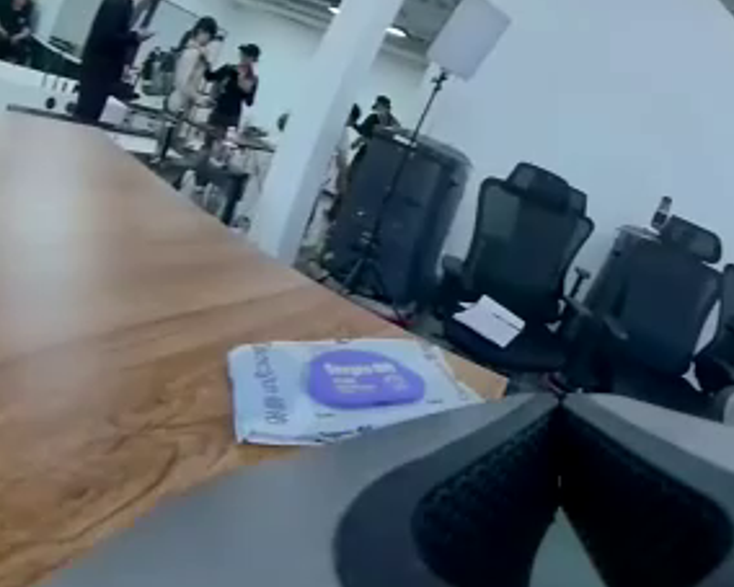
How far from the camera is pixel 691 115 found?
186.7 cm

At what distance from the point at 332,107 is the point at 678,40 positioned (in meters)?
2.537

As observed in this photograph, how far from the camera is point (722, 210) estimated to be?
189.6 cm

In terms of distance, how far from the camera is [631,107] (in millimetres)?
2060

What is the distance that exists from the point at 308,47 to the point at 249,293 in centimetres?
526.8

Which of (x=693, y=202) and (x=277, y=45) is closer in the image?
(x=693, y=202)

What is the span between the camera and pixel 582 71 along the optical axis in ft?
7.118

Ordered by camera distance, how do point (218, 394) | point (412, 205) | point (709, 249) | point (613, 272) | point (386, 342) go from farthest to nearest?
point (412, 205) > point (613, 272) > point (709, 249) > point (386, 342) > point (218, 394)

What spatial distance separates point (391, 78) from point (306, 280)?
5.246 m

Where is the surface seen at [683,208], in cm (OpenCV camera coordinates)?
(212.2, -51.7, 202.9)

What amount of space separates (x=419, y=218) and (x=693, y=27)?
100.11 inches

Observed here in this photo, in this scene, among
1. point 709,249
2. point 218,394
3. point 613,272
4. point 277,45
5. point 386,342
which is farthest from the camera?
point 277,45

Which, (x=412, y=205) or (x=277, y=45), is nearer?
(x=412, y=205)

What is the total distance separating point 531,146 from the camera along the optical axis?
243.9cm

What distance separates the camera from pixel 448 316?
1544 mm

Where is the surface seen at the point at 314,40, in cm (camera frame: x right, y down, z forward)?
(-92.8, -315.3, 470.8)

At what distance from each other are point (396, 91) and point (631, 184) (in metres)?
3.771

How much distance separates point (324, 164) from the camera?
244.7cm

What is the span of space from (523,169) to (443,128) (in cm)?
121.4

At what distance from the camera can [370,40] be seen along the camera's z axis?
6.932 feet

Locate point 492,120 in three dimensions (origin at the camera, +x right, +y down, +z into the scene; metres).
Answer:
(0.826, -1.236, 2.534)

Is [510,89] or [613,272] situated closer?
[613,272]

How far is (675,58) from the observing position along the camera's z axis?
1829mm
